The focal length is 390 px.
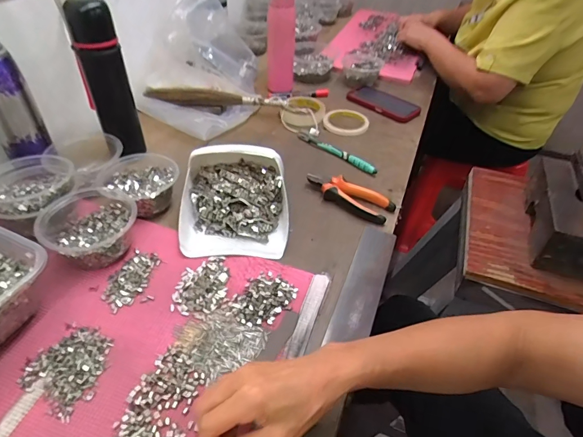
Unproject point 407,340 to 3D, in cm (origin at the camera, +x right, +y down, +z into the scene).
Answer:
(11.2, 11.8, 37.0)

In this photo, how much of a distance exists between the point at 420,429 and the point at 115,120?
2.212ft

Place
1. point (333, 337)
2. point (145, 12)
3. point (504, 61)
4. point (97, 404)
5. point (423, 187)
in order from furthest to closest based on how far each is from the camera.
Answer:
point (423, 187) > point (504, 61) > point (145, 12) > point (333, 337) > point (97, 404)

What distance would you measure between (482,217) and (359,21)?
3.065 feet

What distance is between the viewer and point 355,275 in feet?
1.708

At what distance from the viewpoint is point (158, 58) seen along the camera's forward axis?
35.44 inches

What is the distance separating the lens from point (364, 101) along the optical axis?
897 millimetres

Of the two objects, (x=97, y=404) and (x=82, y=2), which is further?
(x=82, y=2)

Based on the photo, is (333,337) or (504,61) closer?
(333,337)

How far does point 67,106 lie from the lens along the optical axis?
72.1cm

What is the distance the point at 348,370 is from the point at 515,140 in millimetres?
1083

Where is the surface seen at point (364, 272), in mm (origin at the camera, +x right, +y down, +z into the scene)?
(99, 74, 525)

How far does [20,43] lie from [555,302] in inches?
36.78

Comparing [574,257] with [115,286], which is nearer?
[115,286]

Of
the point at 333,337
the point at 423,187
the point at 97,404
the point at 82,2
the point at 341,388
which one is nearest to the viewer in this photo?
the point at 341,388

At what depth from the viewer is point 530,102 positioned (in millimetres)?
1030

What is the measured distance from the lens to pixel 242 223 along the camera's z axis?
56.0 cm

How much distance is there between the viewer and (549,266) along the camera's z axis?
1.901 feet

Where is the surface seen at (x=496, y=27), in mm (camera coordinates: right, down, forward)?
(486, -452, 915)

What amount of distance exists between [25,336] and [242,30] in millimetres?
1046

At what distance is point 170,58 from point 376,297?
743 mm

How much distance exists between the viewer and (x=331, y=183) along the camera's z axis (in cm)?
63.5

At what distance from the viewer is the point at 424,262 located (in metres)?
0.977
